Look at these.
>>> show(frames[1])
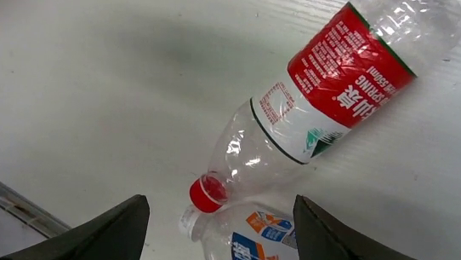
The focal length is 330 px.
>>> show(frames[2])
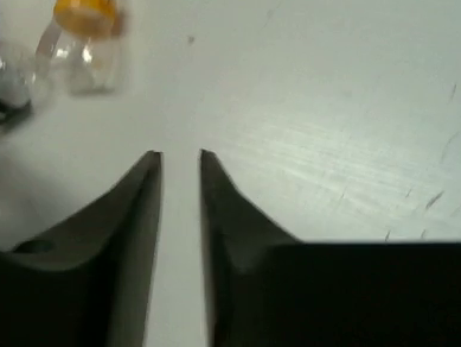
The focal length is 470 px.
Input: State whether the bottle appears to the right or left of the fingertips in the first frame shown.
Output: right
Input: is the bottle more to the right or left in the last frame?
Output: left
